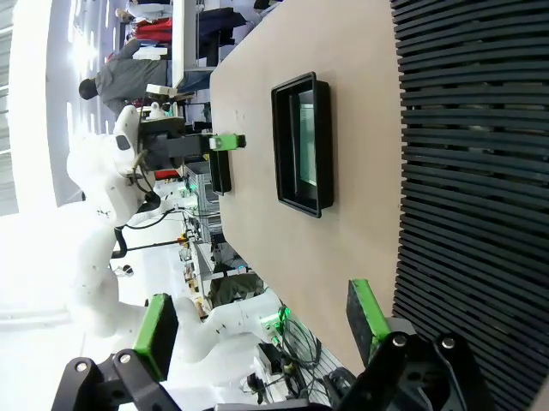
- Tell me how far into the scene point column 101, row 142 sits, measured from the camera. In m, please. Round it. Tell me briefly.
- Point column 101, row 142 lies at roughly 0.47 m from the camera.
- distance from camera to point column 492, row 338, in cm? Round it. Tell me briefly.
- Along the camera's viewing axis, point column 492, row 338 is 19 cm out.
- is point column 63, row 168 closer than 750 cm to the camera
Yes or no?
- Yes.
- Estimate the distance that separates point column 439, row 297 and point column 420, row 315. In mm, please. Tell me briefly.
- Measured point to point, point column 439, row 297 and point column 420, row 315 are 33 mm apart.
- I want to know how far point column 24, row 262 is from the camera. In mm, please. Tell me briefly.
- The estimated depth of point column 24, row 262 from the camera is 3140 mm.
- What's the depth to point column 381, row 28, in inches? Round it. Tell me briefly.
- The camera sees point column 381, row 28 at a depth of 11 in.
